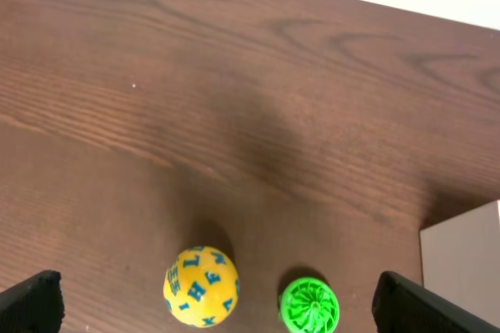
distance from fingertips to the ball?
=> 6.6 in
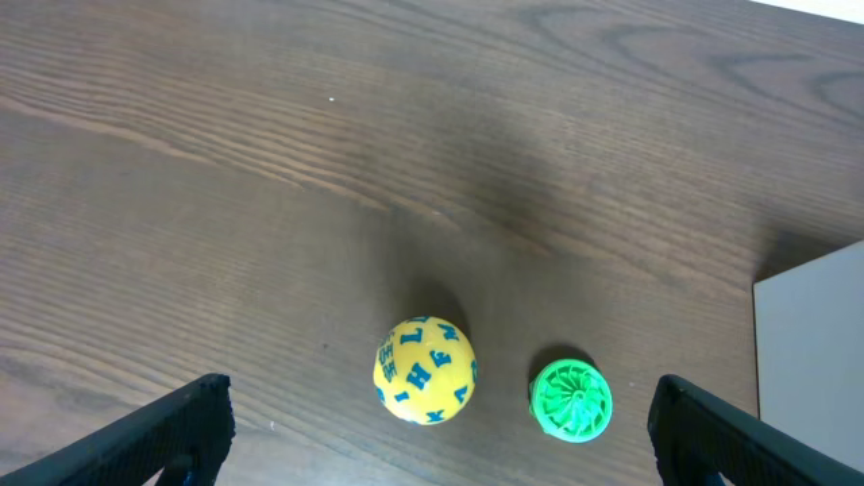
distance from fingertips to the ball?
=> 6.3 in
